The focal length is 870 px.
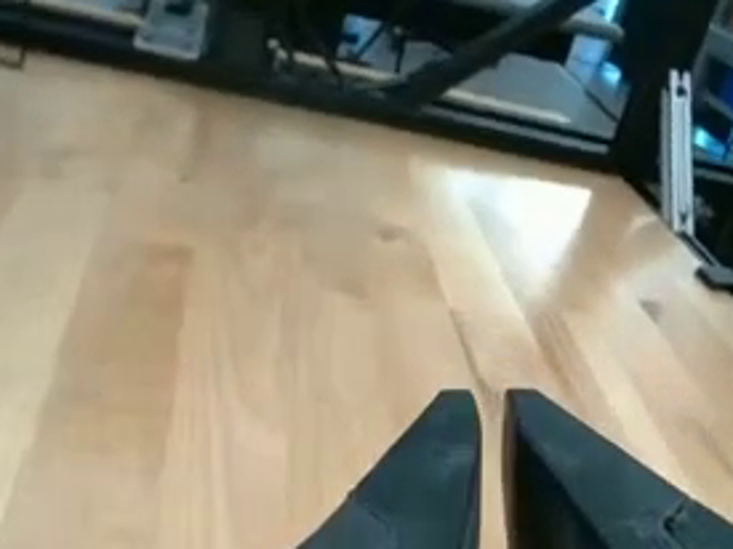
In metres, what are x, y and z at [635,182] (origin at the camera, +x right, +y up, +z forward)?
(0.243, 0.083, 0.767)

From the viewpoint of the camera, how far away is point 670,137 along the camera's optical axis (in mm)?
721

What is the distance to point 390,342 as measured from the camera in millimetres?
425

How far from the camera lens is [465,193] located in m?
0.64

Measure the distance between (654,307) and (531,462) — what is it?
483 millimetres

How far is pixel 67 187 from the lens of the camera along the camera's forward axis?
487 mm

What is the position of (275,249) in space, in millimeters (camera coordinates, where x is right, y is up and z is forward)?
(-49, 14, 483)

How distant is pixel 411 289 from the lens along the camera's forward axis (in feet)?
1.57

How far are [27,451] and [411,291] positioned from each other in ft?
0.77

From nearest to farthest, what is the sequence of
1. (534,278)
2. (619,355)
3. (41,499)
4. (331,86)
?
(41,499) → (619,355) → (534,278) → (331,86)

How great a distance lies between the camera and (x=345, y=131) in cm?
69.0

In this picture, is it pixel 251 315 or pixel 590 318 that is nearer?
pixel 251 315

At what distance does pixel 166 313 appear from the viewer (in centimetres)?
39.8

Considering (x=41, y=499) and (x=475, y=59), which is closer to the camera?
(x=41, y=499)

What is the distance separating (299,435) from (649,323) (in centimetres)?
26.8

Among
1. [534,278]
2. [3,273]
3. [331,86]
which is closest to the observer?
[3,273]

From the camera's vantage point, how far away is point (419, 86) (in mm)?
734

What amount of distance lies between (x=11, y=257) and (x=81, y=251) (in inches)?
1.28

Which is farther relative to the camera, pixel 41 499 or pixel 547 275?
pixel 547 275

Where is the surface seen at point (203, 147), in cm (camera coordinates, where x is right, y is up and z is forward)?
(-10.8, 8.4, 58.7)

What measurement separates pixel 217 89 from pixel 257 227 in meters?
0.24

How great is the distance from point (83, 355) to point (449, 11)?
821mm

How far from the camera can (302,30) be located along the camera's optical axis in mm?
714
